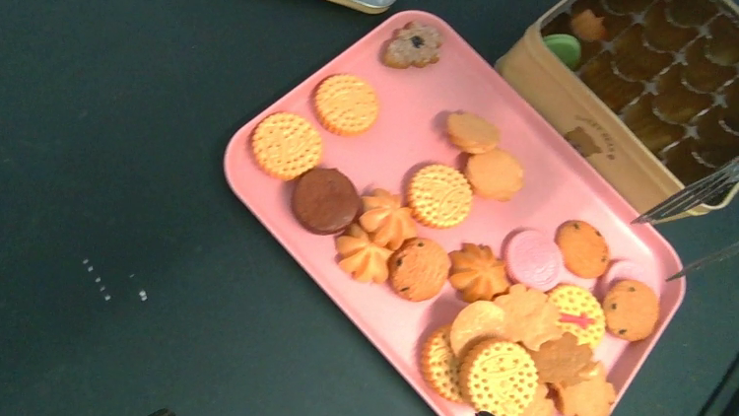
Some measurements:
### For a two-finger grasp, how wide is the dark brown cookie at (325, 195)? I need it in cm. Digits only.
4.4

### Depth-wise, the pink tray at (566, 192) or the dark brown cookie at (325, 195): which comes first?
dark brown cookie

